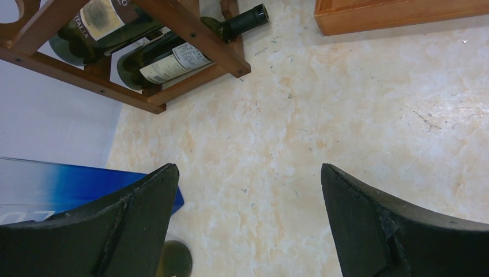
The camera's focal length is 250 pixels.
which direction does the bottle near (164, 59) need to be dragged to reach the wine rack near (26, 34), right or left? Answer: left
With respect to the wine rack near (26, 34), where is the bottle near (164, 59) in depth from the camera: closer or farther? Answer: farther
